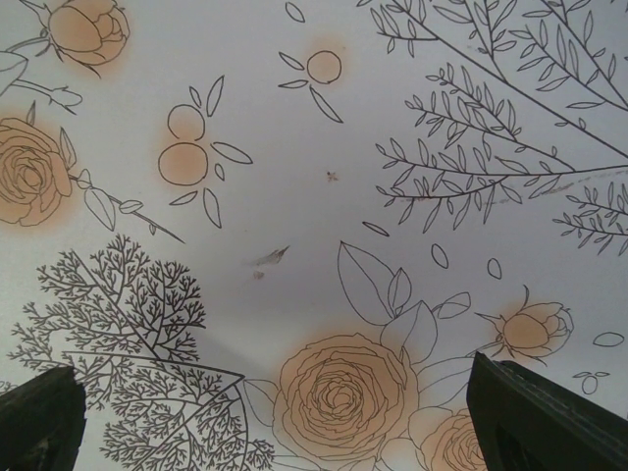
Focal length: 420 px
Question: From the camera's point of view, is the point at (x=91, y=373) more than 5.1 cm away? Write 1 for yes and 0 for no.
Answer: 1

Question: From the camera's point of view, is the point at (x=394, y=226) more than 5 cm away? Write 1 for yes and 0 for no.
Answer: 1

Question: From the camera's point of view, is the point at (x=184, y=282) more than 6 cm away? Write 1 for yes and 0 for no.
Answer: 1

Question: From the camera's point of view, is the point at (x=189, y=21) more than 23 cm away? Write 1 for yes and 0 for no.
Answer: 0

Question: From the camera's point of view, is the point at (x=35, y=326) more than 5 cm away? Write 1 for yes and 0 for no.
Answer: 1

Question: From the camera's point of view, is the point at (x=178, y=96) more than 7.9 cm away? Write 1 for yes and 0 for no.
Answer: 1

